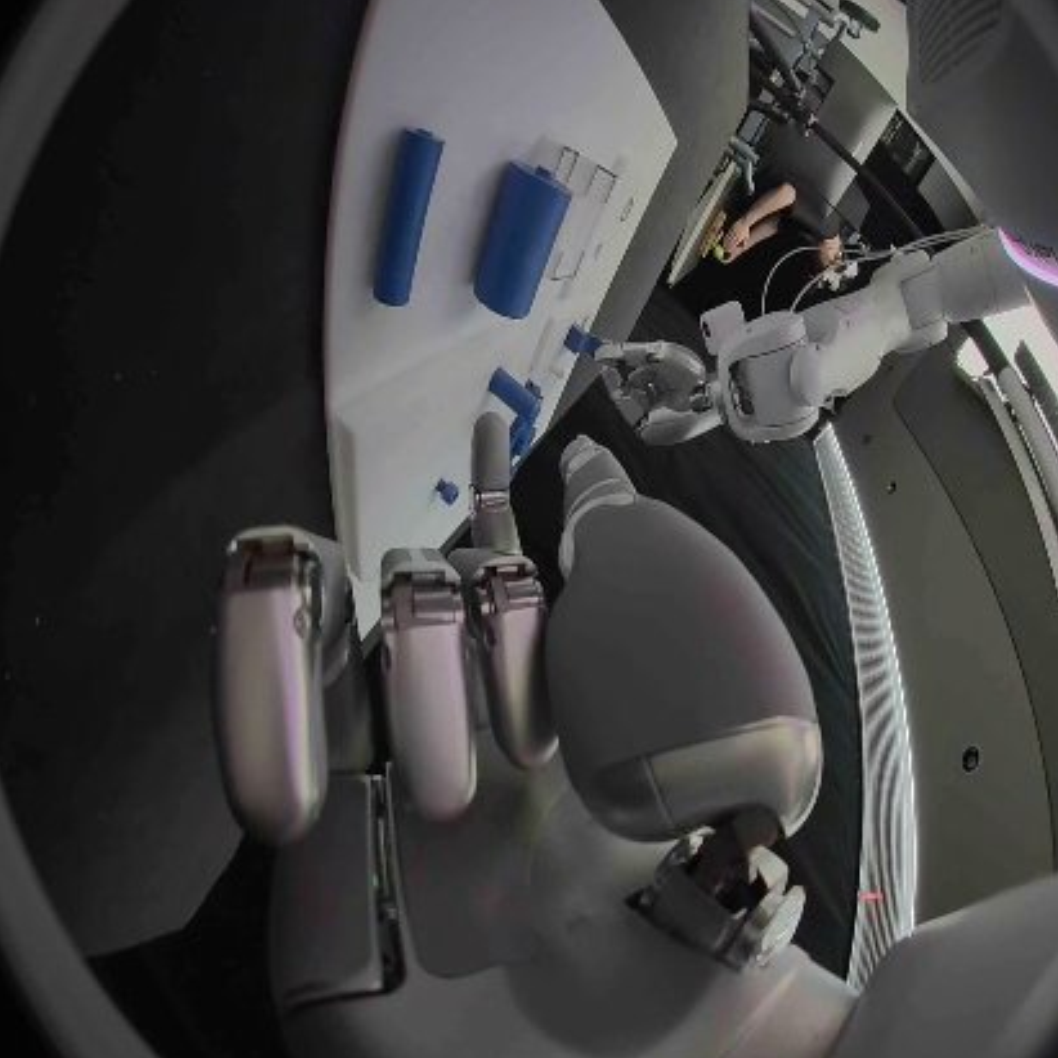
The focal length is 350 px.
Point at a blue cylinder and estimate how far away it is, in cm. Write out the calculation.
Pixel: (531, 207)
Endpoints: (500, 315), (542, 171)
Size in the image = sqrt((542 - 500)^2 + (315 - 171)^2) = 150 px
Real size ≈ 6.0 cm
Distance = focal length * real size / size in the image = 350 * 6.0 / 150 = 14.0 cm
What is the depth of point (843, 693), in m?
1.347
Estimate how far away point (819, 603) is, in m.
1.571
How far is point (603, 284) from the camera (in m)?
0.370
